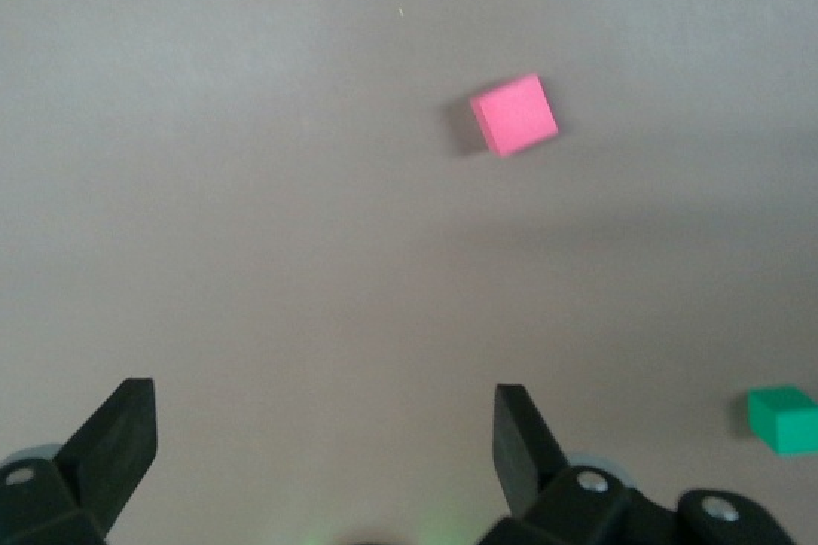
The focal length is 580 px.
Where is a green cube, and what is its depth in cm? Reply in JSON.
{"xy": [784, 416], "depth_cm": 60.3}
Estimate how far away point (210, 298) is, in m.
0.66
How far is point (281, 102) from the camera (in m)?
0.61
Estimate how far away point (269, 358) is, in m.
0.67
